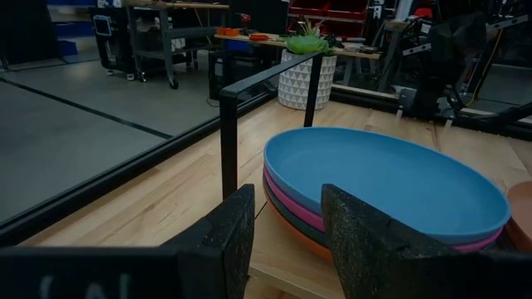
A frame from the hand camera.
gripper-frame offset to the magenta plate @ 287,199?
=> Right by 0.5 centimetres, down by 5.3 centimetres, forward by 9.2 centimetres
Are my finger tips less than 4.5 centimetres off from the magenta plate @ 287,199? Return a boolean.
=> False
